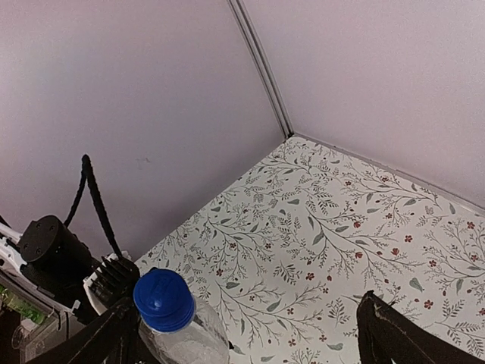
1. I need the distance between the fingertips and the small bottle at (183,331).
53 millimetres
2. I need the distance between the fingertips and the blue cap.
46 millimetres
